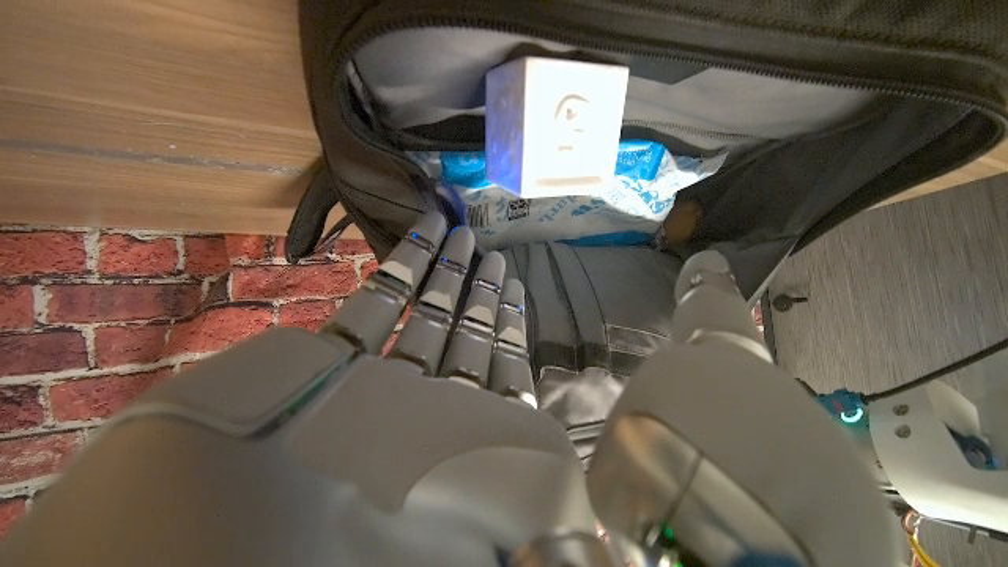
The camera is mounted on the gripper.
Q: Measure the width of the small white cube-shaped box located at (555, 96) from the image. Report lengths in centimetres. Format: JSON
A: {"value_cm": 6.9}
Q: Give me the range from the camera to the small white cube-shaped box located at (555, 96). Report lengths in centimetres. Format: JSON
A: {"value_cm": 16.2}
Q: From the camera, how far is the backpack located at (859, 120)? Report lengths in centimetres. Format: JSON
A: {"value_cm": 19.9}
